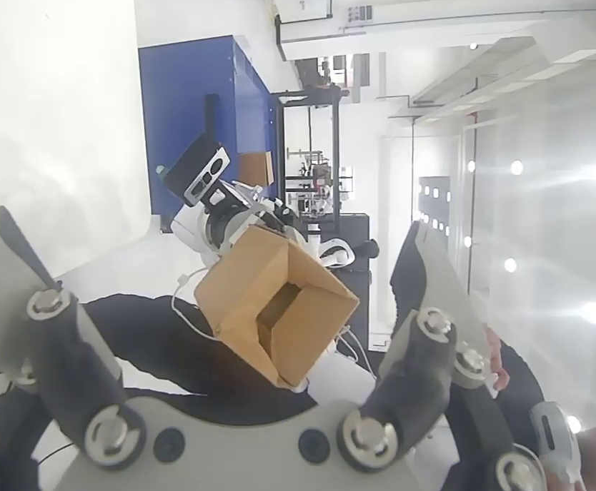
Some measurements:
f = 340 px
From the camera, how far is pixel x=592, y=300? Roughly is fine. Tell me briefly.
485 cm.
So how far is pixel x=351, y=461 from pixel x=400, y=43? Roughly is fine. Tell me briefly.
680 cm or so.
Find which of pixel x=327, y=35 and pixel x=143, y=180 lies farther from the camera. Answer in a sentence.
That's pixel x=327, y=35.
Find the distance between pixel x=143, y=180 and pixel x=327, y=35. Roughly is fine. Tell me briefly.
Looks like 623 cm.
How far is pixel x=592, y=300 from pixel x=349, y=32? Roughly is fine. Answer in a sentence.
They're about 526 cm apart.
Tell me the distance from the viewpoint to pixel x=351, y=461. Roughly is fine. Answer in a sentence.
Pixel x=351, y=461 sits about 6 cm away.
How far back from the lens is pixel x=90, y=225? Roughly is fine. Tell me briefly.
Roughly 47 cm.
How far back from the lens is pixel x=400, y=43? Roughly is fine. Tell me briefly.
Close to 567 cm.
